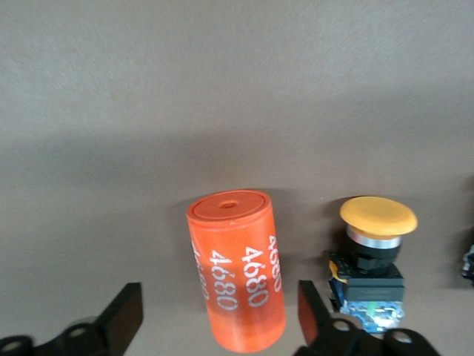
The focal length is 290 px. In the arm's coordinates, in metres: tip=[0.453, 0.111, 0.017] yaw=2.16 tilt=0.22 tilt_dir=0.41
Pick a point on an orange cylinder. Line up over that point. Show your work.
Orange cylinder: pixel (237, 274)
Where the gripper would land: (221, 289)
Offset right in the image ≈ 0.011 m
Offset up in the image ≈ 0.020 m
Image right, in the arm's axes = (cos(yaw), sin(yaw)) = (cos(2.16), sin(2.16)) = (-0.556, 0.831)
Image up, in the arm's axes = (-sin(yaw), cos(yaw)) = (-0.831, -0.556)
Move = offset right * image right + offset up * image up = 0.011 * (-0.556, 0.831) + 0.020 * (-0.831, -0.556) = (-0.023, -0.002) m
Goal = tip + move = (0.453, 0.111) + (-0.023, -0.002) = (0.430, 0.109) m
Length of the move = sqrt((-0.023)^2 + (-0.002)^2) = 0.023 m
Lined up before the move (within 0.02 m)? 0.023 >= 0.02, so no
